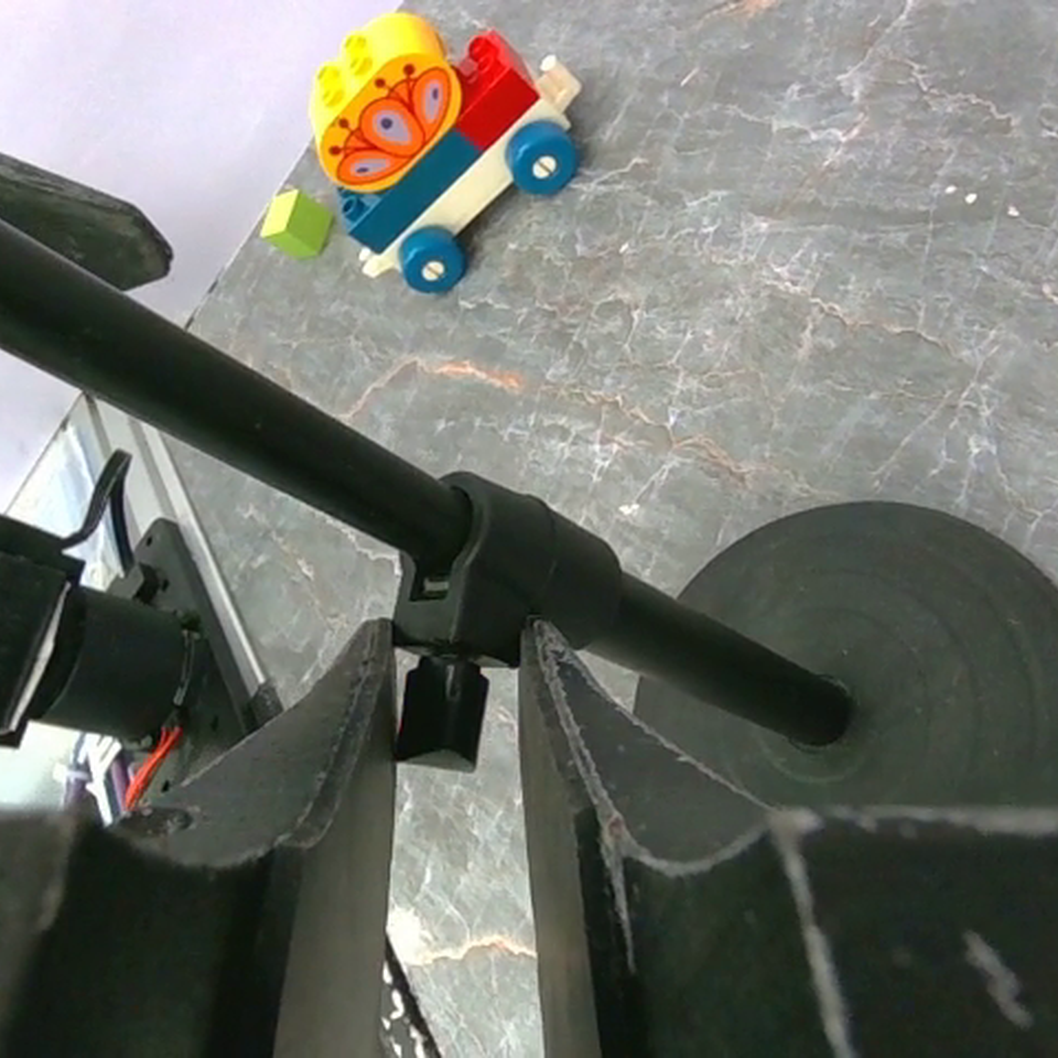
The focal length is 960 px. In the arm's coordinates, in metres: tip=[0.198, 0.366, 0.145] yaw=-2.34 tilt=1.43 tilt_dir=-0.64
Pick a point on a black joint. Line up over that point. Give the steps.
Black joint: at (444, 688)
Spot straight below the gripper: (459, 639)
Gap right in the picture ≈ 0.003 m
Gap up in the picture ≈ -0.011 m
Picture right, in the arm's axes = (cos(yaw), sin(yaw)) = (cos(-2.34), sin(-2.34)) = (-0.696, -0.718)
Picture up, in the arm's axes = (-sin(yaw), cos(yaw)) = (0.718, -0.696)
Move = gap right × picture right + gap up × picture up = 0.003 × (-0.696, -0.718) + (-0.011) × (0.718, -0.696) = (-0.010, 0.006) m
New position = tip + move = (0.198, 0.366) + (-0.010, 0.006) = (0.188, 0.372) m
Length of the move = √((-0.010)² + 0.006²) = 0.012 m
Lined up before the move (within 0.02 m)? 0.012 < 0.02, so yes
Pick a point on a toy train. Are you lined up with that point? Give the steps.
Toy train: at (437, 131)
Spot straight below the gripper: (459, 639)
Gap right in the picture ≈ -0.083 m
Gap up in the picture ≈ 0.258 m
Picture right, in the arm's axes = (cos(yaw), sin(yaw)) = (cos(-2.34), sin(-2.34)) = (-0.696, -0.718)
Picture up, in the arm's axes = (-sin(yaw), cos(yaw)) = (0.718, -0.696)
Move = gap right × picture right + gap up × picture up = -0.083 × (-0.696, -0.718) + 0.258 × (0.718, -0.696) = (0.243, -0.120) m
New position = tip + move = (0.198, 0.366) + (0.243, -0.120) = (0.441, 0.246) m
Length of the move = √(0.243² + (-0.120)²) = 0.271 m
Lined up (within 0.02 m)? 0.271 ≥ 0.02, so no
